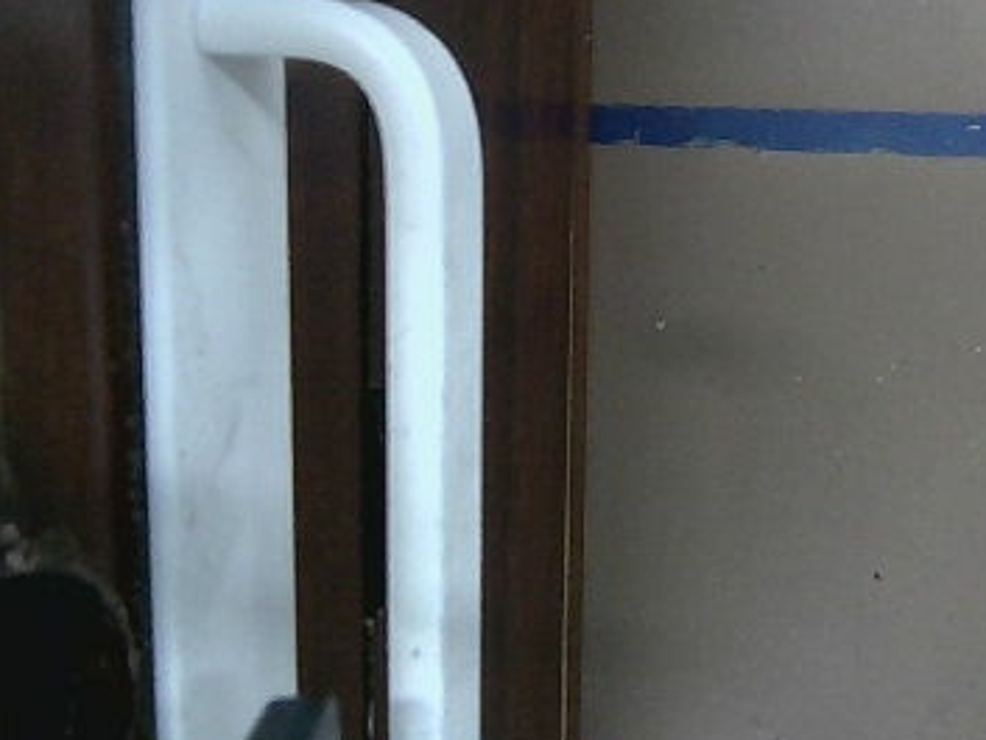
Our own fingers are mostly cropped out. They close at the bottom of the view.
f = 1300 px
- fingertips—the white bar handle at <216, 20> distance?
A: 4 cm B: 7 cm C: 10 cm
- C: 10 cm
